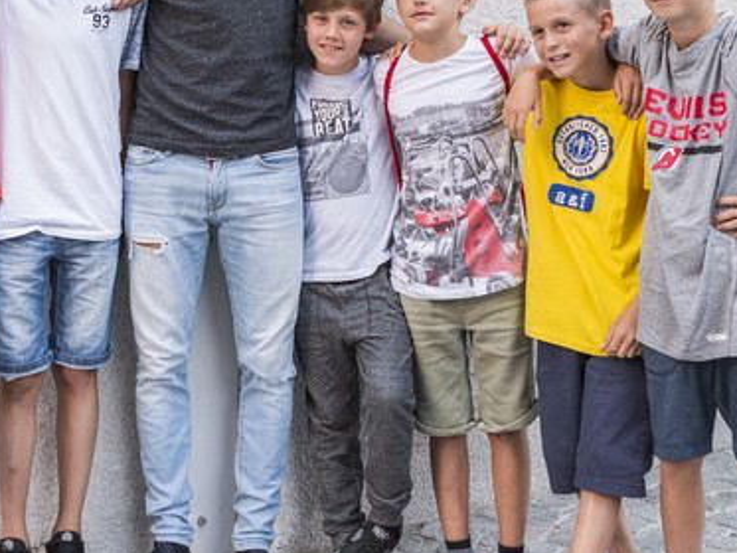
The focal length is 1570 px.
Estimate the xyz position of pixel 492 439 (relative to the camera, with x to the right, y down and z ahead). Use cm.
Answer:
(32, 42, 418)

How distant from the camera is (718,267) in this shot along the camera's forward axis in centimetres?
356

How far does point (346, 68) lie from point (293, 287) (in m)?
0.60

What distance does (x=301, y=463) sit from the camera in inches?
182

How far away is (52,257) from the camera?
4.09 m

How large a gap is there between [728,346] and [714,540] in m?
1.31

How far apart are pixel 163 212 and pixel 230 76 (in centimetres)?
40

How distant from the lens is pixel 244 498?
14.1ft

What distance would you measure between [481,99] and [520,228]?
0.34m

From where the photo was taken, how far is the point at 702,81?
358 cm

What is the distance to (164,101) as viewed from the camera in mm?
4115

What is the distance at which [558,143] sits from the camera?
3.89 meters

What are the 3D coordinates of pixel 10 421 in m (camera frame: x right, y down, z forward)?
(-0.95, 0.39, 4.15)

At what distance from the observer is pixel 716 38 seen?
3.59 m

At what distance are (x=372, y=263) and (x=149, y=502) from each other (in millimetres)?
892

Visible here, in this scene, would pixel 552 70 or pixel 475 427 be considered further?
pixel 475 427

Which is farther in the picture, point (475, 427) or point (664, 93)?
point (475, 427)

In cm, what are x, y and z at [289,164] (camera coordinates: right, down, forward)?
(-21, -30, 416)

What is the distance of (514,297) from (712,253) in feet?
2.13

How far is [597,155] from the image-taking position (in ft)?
12.6
